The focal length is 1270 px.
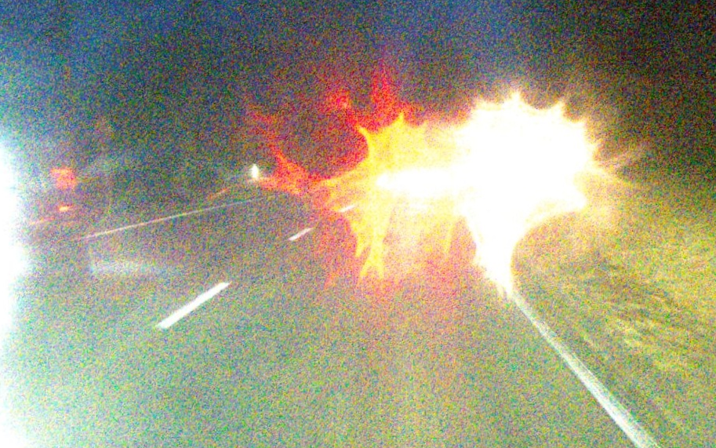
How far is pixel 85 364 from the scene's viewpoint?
29.7 feet

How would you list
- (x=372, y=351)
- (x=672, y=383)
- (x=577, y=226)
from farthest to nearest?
(x=577, y=226), (x=372, y=351), (x=672, y=383)

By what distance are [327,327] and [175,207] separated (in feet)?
71.4

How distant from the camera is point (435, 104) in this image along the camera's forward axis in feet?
92.4

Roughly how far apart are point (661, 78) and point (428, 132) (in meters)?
9.06

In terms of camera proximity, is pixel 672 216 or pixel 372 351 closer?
pixel 372 351

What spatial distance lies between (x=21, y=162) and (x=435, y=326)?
157 inches

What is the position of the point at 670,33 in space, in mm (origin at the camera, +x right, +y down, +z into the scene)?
(7515, -4367, 30106)

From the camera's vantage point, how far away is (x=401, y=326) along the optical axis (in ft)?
36.5

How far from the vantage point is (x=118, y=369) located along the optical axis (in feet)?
29.2

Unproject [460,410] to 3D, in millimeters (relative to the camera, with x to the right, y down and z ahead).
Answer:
(630, 1086, 7809)

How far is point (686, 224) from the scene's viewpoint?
15.7m

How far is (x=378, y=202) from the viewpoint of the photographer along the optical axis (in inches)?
1112

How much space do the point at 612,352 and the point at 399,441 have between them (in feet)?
10.4

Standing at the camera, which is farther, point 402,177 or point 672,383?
point 402,177

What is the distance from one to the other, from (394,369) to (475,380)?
75 centimetres

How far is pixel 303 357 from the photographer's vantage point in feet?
31.2

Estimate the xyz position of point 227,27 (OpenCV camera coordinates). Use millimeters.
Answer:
(-6022, -8651, 58325)

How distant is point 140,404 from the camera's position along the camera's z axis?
7.74 m

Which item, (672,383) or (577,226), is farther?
(577,226)

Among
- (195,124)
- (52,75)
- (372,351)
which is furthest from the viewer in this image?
(195,124)

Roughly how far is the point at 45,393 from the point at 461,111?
20569 mm

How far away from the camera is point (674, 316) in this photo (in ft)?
37.3
